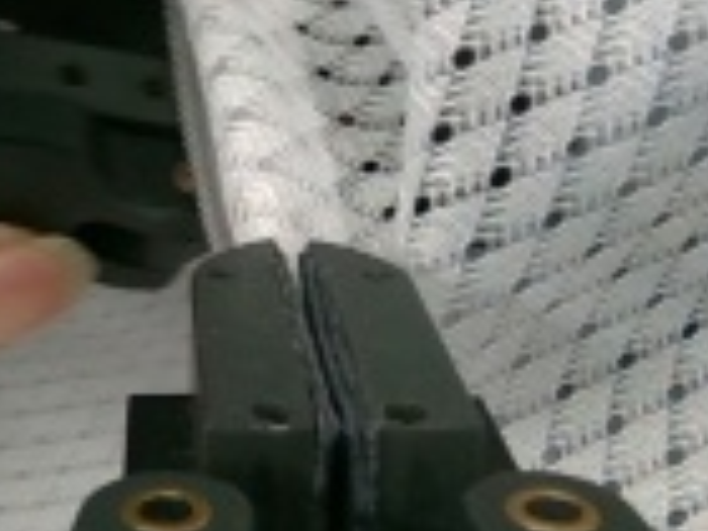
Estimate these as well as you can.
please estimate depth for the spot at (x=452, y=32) roughly 12.6 centimeters
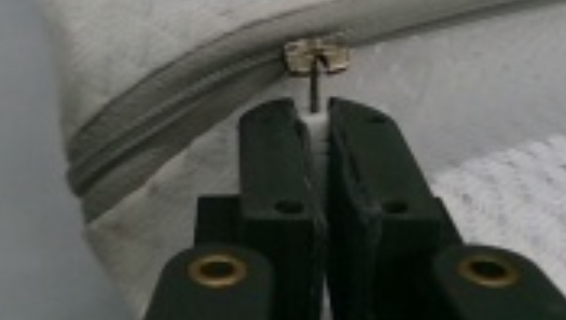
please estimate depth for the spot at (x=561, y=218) roughly 14.2 centimeters
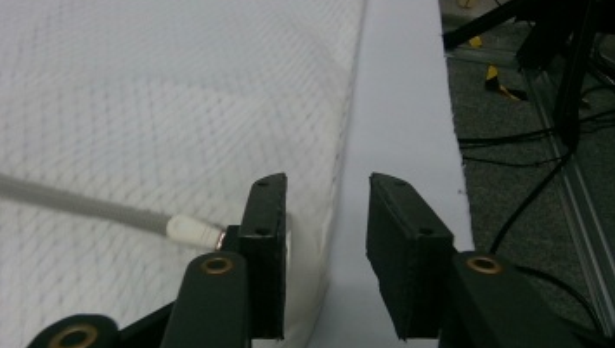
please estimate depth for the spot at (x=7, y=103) roughly 17.3 centimeters
